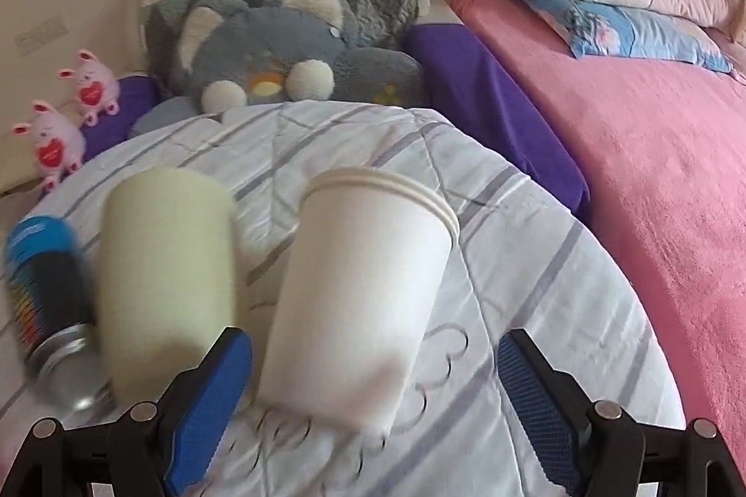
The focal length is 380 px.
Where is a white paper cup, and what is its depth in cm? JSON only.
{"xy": [362, 299], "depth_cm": 12.9}
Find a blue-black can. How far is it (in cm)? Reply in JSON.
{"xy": [49, 306], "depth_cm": 13.4}
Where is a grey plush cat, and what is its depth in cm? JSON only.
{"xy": [269, 52], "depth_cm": 67.0}
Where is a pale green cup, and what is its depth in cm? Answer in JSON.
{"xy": [167, 269], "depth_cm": 13.7}
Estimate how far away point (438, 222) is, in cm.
15.2
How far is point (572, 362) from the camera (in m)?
0.16
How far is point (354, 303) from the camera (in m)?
0.13
